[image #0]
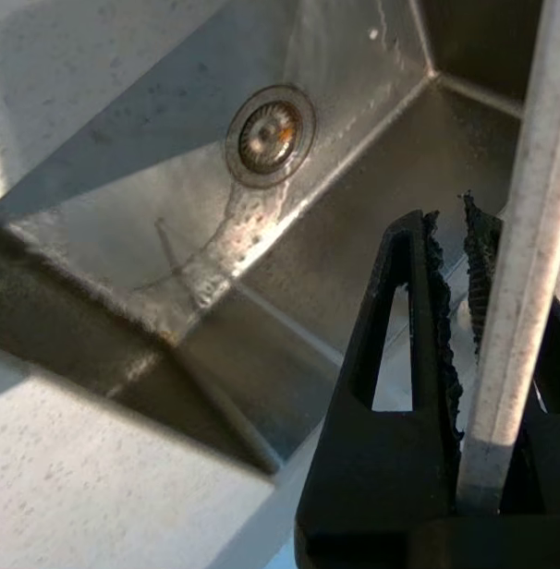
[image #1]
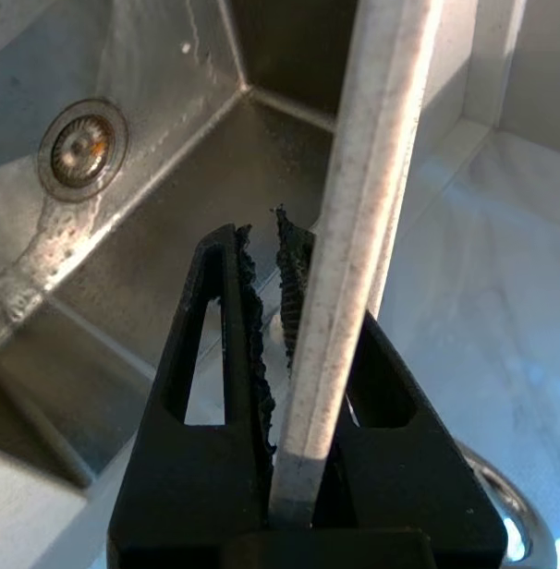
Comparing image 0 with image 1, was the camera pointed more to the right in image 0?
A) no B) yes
A)
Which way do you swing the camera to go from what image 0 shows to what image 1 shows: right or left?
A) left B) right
B)
